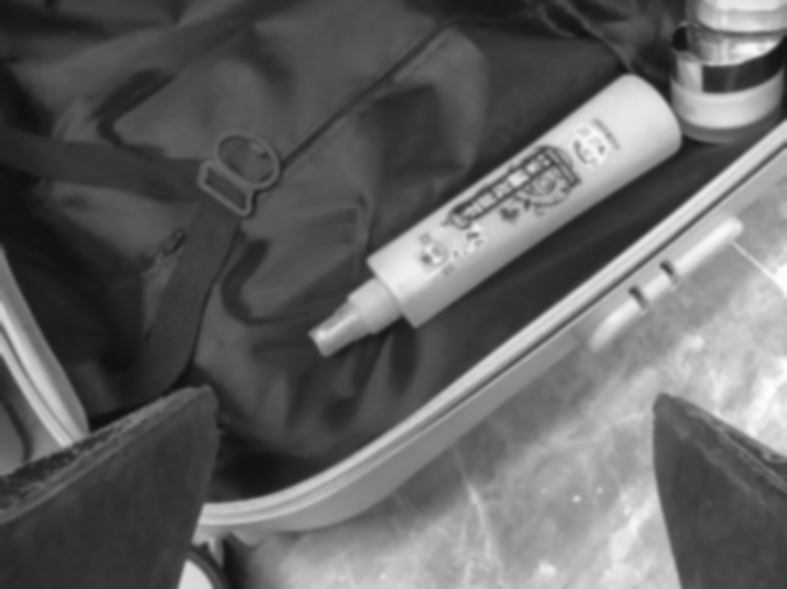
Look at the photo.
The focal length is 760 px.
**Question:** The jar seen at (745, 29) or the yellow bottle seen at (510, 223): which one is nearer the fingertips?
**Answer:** The yellow bottle.

